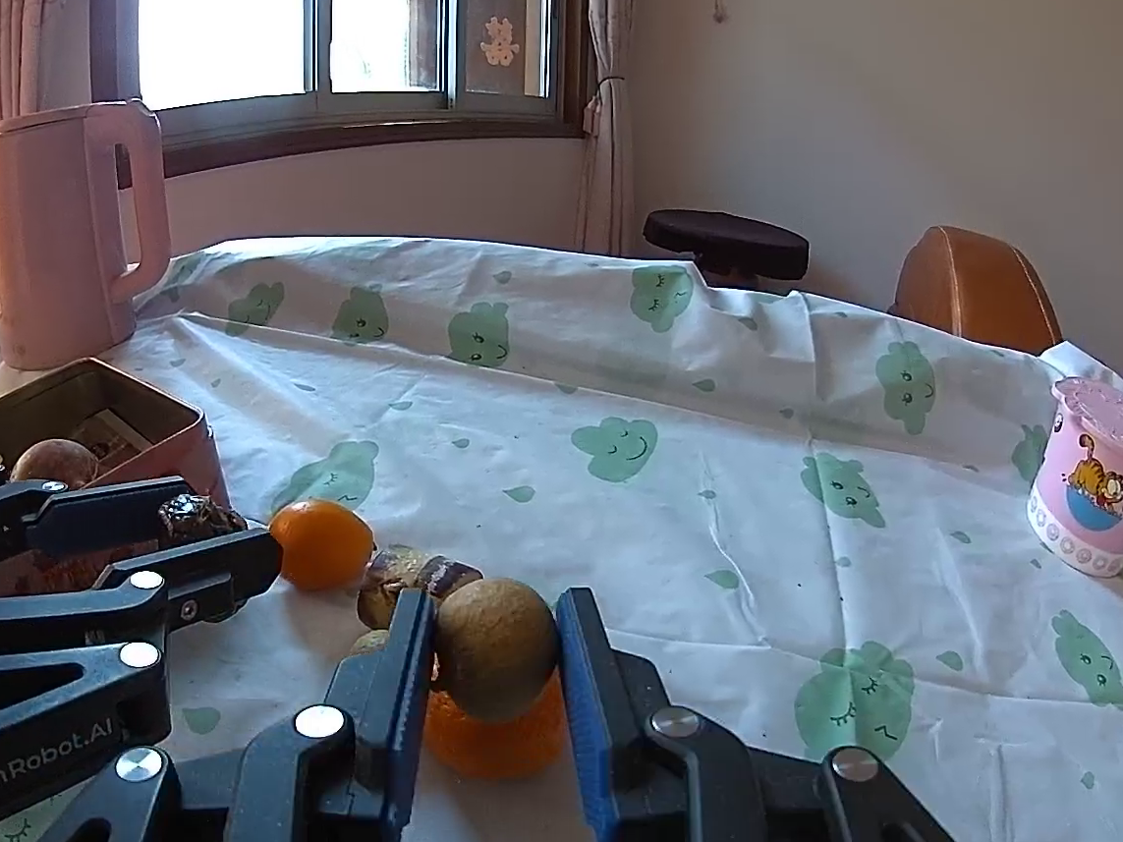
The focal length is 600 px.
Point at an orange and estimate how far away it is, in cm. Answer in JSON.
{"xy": [326, 546], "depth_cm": 21.3}
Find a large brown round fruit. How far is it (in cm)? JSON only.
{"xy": [495, 644], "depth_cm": 10.8}
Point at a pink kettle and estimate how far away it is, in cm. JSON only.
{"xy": [65, 285], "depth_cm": 38.8}
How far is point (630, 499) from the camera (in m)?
0.27
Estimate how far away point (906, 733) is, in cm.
15.2
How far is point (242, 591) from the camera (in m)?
0.14
